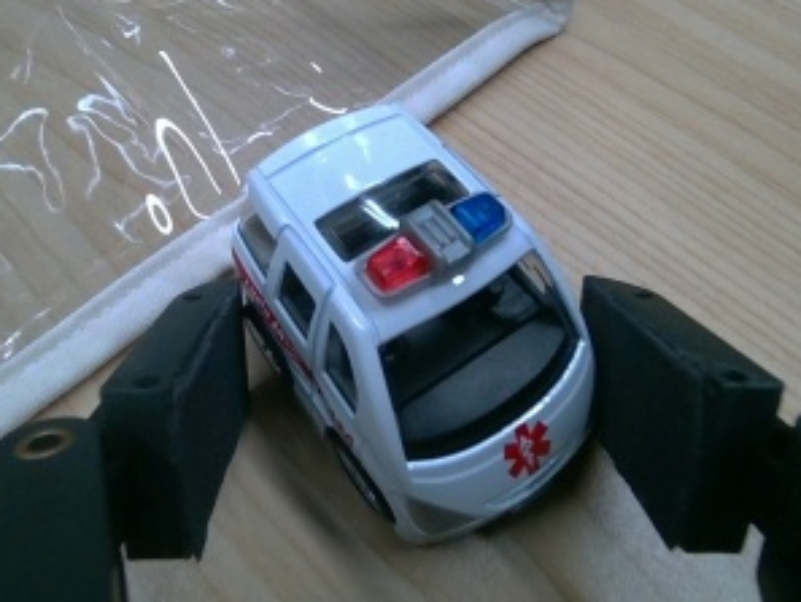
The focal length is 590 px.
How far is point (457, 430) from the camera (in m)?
0.073
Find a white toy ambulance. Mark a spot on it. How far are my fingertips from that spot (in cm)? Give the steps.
Where the fingertips would meet: pixel (409, 311), depth ~ 11.2 cm
White toy ambulance: pixel (413, 319), depth ~ 7.2 cm
Forward = object depth - fingertip depth = 7.2 - 11.2 = -4.0 cm
Right of the fingertips ~ -0.3 cm
Down from the fingertips ~ -0.1 cm
Distance = sqrt(forward**2 + right**2 + down**2) = sqrt((-4.0)**2 + (-0.3)**2 + (-0.1)**2) = 4.0 cm
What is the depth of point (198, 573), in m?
0.092
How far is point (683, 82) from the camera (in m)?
0.149
